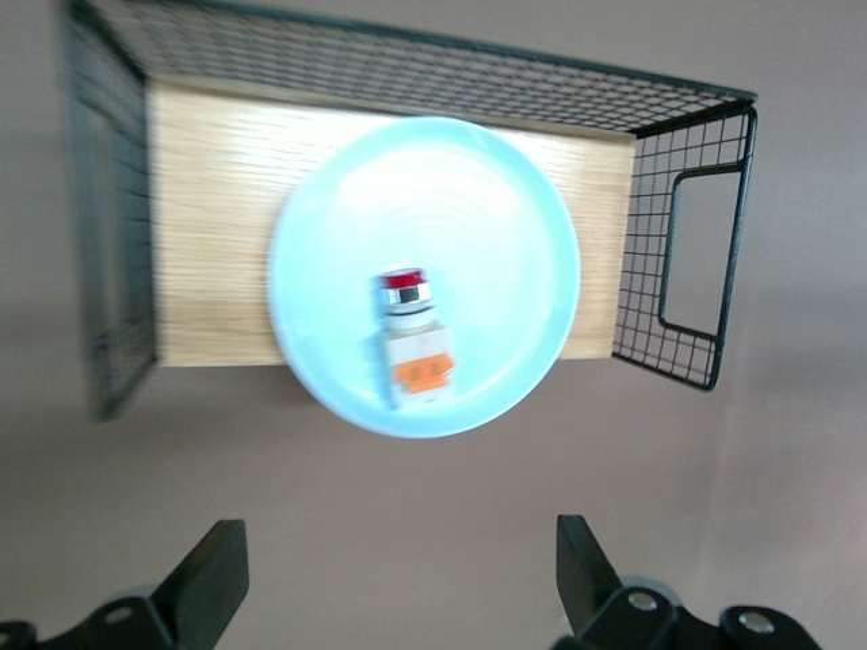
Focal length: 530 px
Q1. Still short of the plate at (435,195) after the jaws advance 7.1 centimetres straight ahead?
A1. yep

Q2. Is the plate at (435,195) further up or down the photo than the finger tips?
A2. up

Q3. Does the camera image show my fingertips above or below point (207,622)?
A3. above

